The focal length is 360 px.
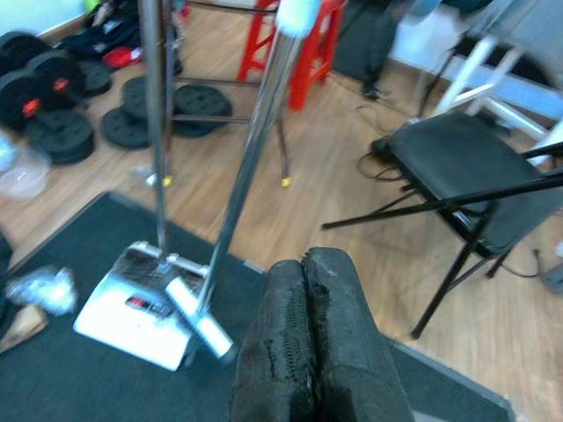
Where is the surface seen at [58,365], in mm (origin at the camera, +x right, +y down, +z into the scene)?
(-471, 327, 731)

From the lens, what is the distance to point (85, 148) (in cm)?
106.0

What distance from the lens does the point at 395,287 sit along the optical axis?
106.6cm

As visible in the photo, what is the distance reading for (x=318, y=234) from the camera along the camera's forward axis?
1.109m

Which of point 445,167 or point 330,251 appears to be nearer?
point 330,251

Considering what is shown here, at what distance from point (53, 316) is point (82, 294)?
0.229 ft

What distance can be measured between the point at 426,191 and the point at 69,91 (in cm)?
109.4

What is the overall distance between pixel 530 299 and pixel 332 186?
2.434 ft

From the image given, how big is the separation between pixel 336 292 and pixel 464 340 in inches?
44.16

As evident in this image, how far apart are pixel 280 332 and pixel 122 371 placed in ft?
2.709

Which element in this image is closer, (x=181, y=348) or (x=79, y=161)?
(x=181, y=348)

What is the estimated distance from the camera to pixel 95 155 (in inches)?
43.22

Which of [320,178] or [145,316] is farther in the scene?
[320,178]

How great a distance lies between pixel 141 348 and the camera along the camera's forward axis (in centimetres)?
77.1

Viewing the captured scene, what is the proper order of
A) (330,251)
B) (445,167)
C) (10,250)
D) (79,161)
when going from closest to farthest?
(330,251) → (10,250) → (445,167) → (79,161)

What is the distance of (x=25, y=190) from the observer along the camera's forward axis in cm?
95.3

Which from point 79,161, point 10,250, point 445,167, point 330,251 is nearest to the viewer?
point 330,251

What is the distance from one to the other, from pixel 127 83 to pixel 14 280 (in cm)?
75.1

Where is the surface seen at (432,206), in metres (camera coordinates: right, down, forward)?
(0.333, -0.004, 0.811)

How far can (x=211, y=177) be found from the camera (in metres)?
1.147

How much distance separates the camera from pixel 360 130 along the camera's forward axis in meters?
1.468

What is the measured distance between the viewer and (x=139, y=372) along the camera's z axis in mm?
754

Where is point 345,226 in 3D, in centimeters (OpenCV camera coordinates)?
(19.2, 5.9, 115.4)
